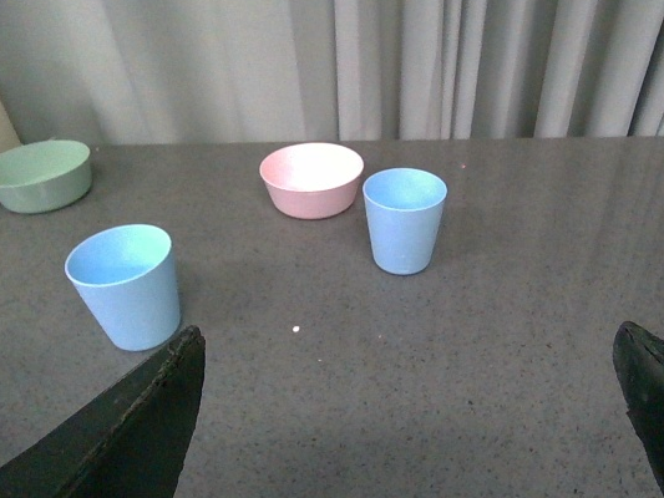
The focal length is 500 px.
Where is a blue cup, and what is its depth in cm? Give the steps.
Location: (404, 198)
Opposite edges: (404, 168), (404, 274)
Size in the image = 274 - 168 = 106 px
Real size ≈ 10.4 cm
Depth = focal length * real size / size in the image = 500 * 10.4 / 106 = 49.1 cm
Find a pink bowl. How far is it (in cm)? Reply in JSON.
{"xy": [312, 179], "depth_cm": 62.4}
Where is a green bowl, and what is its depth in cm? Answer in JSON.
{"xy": [51, 179], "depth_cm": 56.1}
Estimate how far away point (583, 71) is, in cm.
69.2
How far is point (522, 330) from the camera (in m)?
0.412
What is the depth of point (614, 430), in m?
0.334
